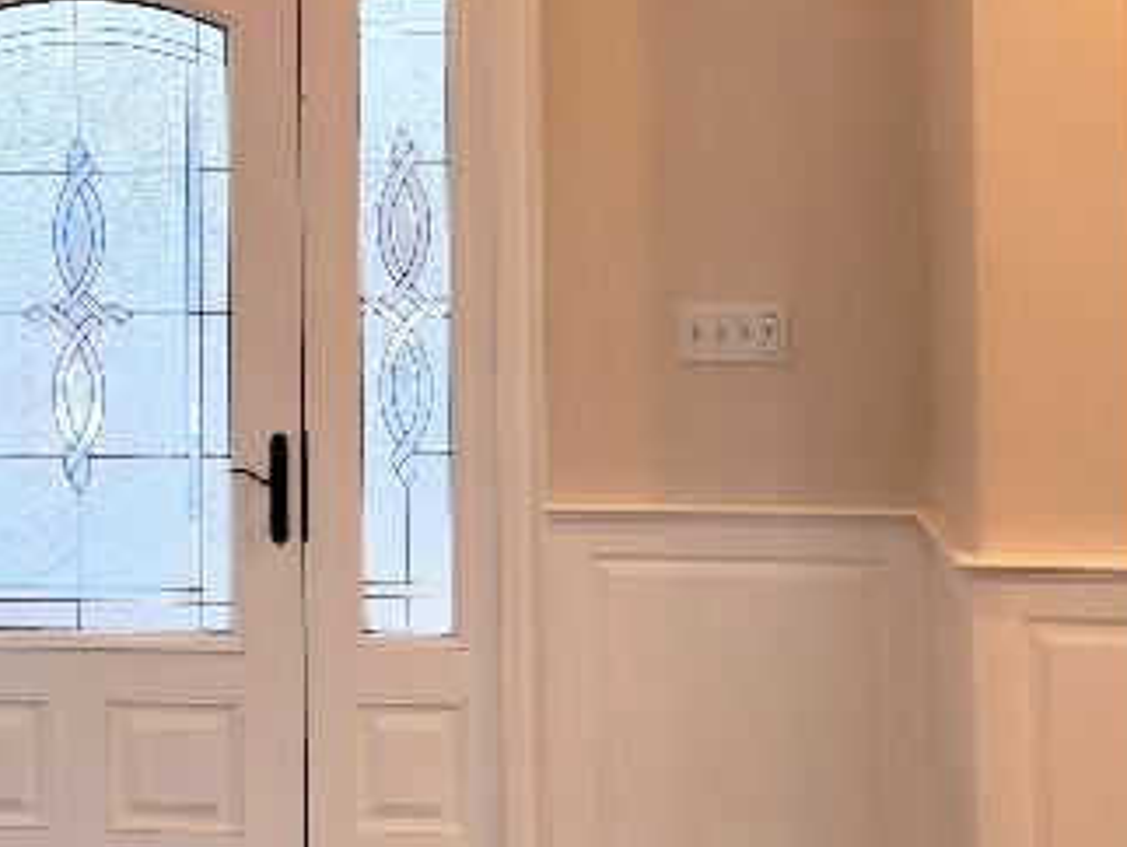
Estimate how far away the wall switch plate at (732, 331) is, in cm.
455.3
